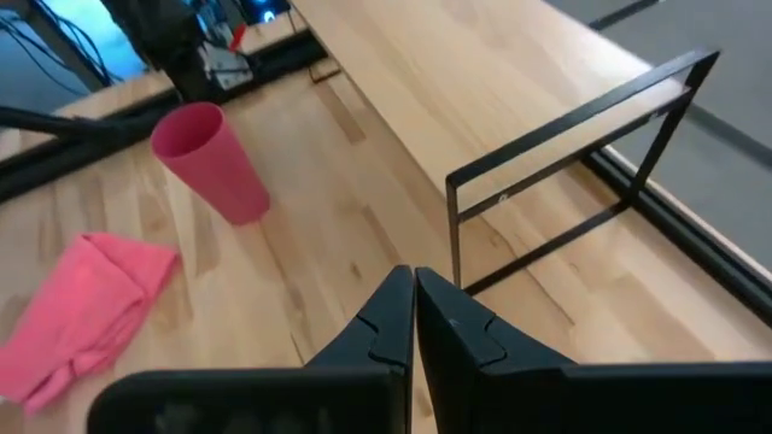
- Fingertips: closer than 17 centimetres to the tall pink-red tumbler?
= no
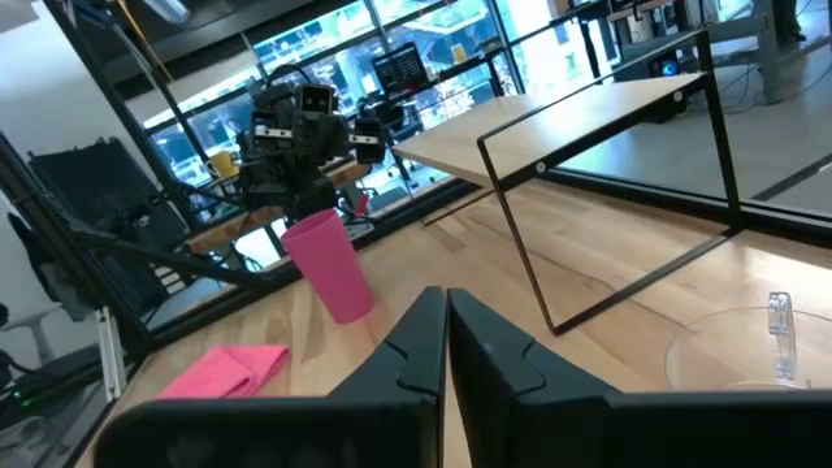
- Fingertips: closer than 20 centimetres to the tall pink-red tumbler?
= no
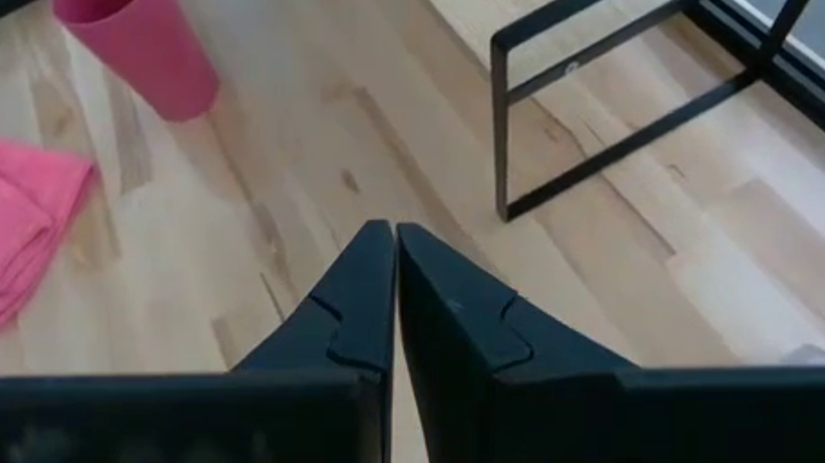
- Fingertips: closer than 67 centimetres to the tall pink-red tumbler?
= yes
